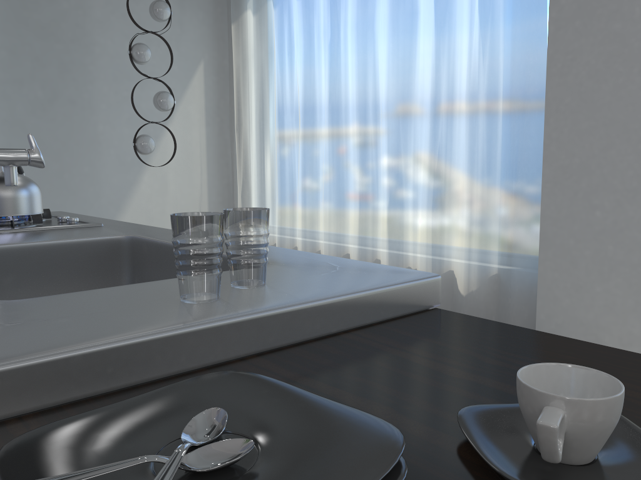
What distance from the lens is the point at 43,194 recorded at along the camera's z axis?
4.45 meters

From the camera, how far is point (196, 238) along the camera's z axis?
2.38 feet

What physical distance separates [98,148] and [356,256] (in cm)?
240

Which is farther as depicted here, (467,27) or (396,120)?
(396,120)

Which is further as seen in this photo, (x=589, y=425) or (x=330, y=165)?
(x=330, y=165)

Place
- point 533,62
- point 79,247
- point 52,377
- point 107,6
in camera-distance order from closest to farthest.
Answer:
point 52,377, point 79,247, point 533,62, point 107,6

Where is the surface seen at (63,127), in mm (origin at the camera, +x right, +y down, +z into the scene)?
(-2085, -917, 4504)

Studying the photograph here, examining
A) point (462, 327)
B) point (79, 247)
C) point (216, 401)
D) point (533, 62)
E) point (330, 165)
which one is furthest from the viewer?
point (330, 165)

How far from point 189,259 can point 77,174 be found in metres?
4.33

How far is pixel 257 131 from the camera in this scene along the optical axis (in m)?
4.98

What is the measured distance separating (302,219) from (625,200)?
2.51 metres

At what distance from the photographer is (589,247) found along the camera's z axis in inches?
109

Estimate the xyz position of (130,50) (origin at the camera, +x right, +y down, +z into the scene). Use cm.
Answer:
(-142, -142, 414)

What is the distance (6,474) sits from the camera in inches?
13.5

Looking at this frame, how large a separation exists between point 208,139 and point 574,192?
3.55 metres

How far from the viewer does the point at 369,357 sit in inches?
27.2

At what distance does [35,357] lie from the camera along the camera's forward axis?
21.3 inches

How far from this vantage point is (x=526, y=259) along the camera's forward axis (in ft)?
10.2

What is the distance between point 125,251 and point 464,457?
1.34 meters

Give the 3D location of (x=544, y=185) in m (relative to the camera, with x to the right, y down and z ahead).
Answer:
(1.18, -0.29, 2.93)

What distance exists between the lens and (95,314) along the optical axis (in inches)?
27.3

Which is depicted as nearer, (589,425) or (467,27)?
(589,425)

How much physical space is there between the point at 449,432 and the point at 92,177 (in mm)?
4719
